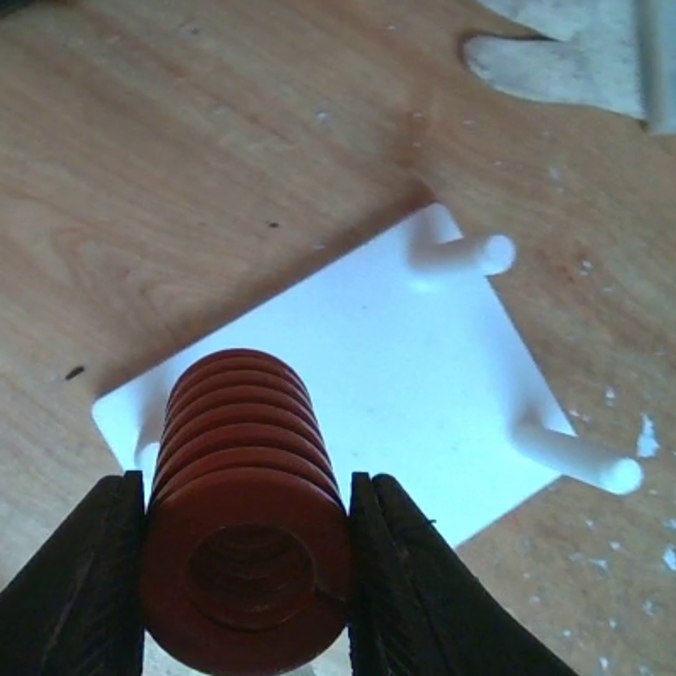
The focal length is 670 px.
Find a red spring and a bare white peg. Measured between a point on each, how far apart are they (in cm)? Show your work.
Red spring: at (245, 556), depth ≈ 9.5 cm
Bare white peg: at (581, 459), depth ≈ 21.9 cm
Offset in the image plane ≈ 11.4 cm
Depth offset = 21.9 - 9.5 = 12.4 cm
Total distance = sqrt(offset in the image plane^2 + depth offset^2) = sqrt(11.4^2 + 12.4^2) = 16.8 cm
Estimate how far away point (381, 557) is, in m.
0.070
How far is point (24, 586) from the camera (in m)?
0.062
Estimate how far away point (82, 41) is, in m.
0.267
